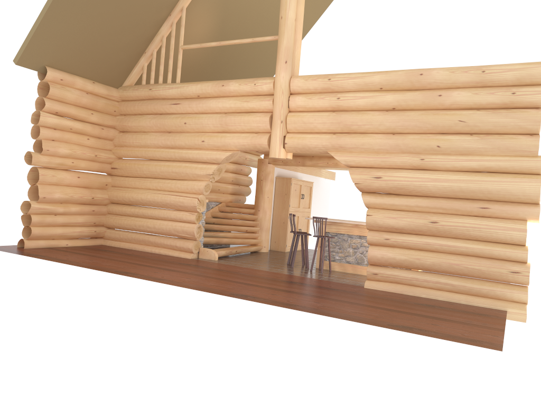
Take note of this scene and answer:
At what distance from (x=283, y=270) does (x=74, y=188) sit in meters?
5.84

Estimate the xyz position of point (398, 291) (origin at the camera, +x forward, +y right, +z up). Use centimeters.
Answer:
(924, 252, -174)

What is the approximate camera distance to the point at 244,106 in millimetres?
11239

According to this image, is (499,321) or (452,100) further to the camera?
(452,100)

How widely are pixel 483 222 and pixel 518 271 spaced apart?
1.03 meters

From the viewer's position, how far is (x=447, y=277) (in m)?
8.94

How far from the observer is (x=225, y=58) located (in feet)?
50.1

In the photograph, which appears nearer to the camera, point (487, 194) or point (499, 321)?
point (499, 321)

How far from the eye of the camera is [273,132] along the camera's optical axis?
10676 mm

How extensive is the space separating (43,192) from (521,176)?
10.4 metres

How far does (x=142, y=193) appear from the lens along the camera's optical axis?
12.5 m

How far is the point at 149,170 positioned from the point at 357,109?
5776 millimetres

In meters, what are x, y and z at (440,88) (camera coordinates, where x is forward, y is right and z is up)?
(9.25, 3.36, 2.27)

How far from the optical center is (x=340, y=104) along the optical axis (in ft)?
33.2

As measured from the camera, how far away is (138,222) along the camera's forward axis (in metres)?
12.6

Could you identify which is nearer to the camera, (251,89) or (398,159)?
(398,159)

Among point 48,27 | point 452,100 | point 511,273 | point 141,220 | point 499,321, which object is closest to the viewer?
point 499,321

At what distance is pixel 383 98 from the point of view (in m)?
9.67

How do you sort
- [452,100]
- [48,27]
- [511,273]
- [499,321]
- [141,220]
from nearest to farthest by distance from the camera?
[499,321]
[511,273]
[452,100]
[48,27]
[141,220]

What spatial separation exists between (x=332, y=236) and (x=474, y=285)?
393cm

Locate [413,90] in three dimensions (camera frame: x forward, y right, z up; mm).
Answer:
(9530, 2918, 2294)

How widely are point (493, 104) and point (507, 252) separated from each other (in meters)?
2.75

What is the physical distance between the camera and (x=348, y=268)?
37.9 feet
